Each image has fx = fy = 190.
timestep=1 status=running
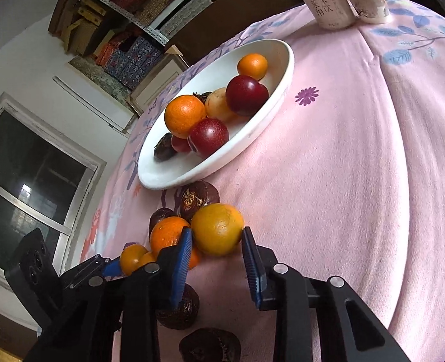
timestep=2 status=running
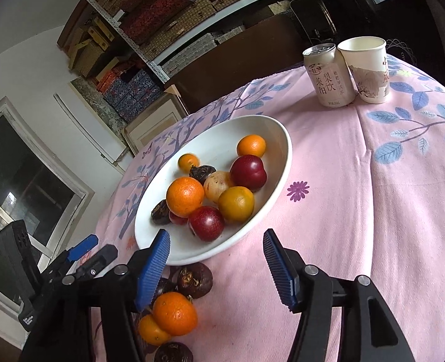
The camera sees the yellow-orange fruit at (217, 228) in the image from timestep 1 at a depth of 116mm.
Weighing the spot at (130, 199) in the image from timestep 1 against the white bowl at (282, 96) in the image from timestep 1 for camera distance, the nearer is the white bowl at (282, 96) in the image from timestep 1.
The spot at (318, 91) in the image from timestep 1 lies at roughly 148mm from the camera.
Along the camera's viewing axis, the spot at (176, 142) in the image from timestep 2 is 513mm out.
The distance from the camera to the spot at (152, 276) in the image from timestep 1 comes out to 70mm.
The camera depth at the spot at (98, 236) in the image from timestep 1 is 359mm.
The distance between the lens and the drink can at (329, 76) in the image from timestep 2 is 203mm.
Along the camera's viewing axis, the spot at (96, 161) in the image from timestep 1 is 1238mm out.
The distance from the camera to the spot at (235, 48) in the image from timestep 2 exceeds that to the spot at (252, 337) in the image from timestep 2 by 764mm.
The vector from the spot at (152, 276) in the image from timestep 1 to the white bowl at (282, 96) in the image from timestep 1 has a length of 146mm.
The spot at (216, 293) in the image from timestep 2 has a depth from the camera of 166mm.
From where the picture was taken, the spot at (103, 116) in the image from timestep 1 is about 1247mm away.
